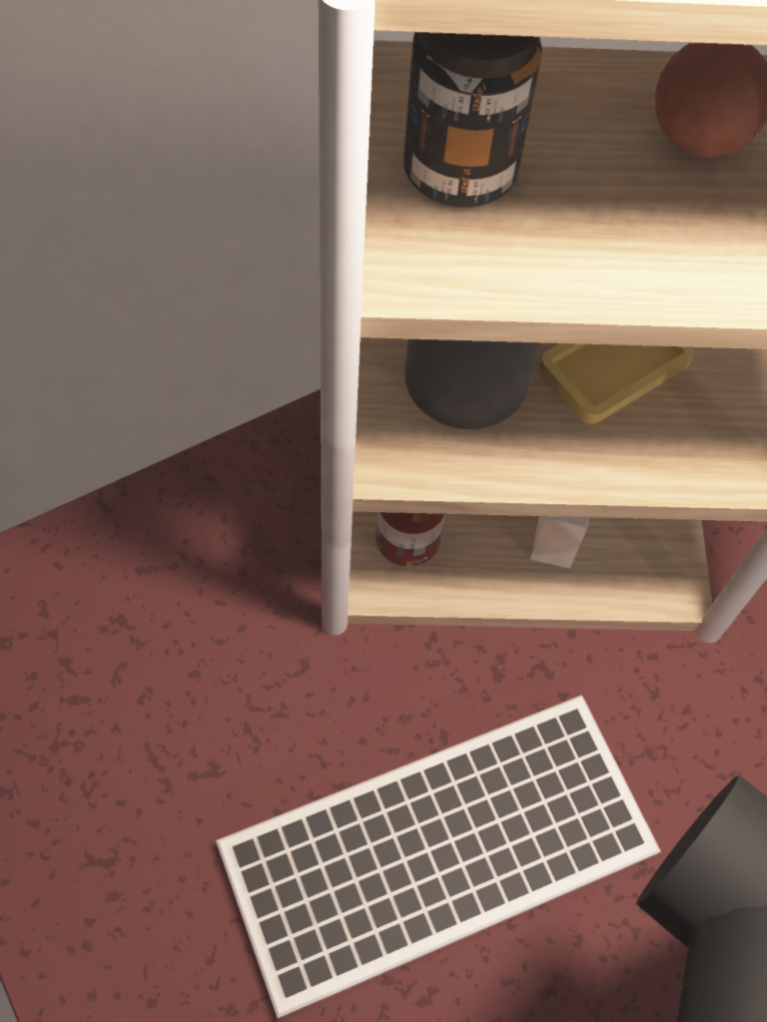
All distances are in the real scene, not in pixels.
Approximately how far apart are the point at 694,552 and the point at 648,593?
0.185 ft

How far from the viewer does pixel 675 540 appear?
1.017 m

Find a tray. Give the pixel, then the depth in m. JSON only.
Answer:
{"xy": [609, 374], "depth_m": 0.847}

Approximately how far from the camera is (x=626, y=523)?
1.022 m

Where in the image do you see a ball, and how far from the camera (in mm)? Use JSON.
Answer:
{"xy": [712, 98], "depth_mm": 632}

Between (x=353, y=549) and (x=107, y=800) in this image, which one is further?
(x=353, y=549)

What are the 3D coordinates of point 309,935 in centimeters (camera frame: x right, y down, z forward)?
(-5.2, 29.9, 86.2)

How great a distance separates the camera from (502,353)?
750 millimetres

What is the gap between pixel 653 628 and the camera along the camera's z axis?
995mm

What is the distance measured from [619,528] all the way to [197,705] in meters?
0.374

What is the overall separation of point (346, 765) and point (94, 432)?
1.102 metres

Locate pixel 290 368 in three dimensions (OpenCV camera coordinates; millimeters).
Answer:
(-151, -230, 1974)

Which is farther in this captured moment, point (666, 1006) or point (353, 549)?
point (353, 549)

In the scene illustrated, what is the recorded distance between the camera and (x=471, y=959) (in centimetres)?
87.5

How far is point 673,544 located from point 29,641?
52.9cm

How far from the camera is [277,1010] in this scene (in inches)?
33.15

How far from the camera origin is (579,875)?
892mm

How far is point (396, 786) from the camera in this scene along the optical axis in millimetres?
913

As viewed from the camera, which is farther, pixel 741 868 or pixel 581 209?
pixel 581 209
